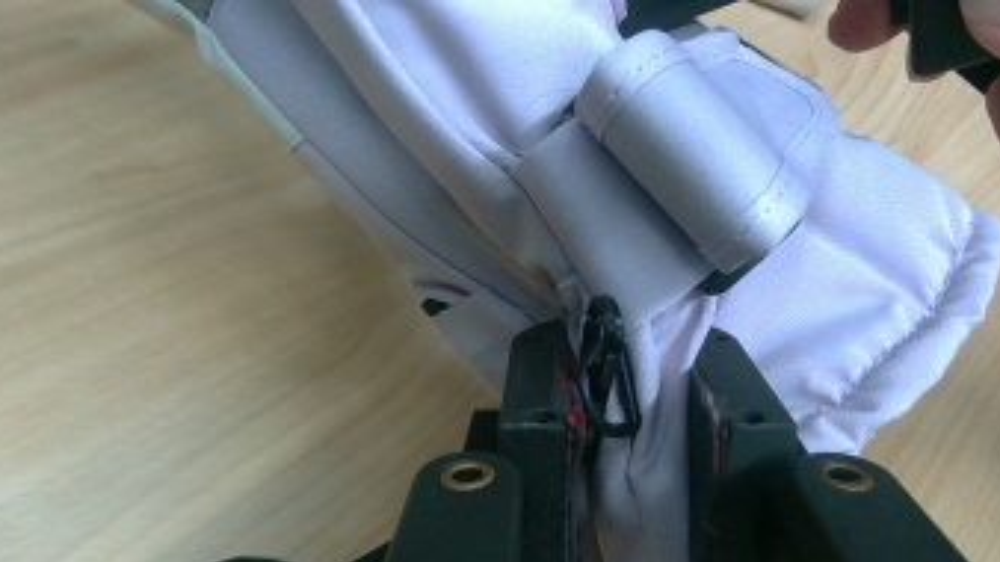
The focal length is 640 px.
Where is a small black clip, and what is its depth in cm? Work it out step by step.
Position in the image: (605, 353)
Edges: (591, 304), (615, 435)
Size in the image = √((615 − 591)² + (435 − 304)²) = 133 px
Physical size ≈ 1.8 cm
Distance from the camera = focal length × physical size ÷ size in the image = 640 × 1.8 ÷ 133 = 8.7 cm
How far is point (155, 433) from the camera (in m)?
0.17
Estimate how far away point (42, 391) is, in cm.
17.2
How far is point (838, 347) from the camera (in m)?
0.10
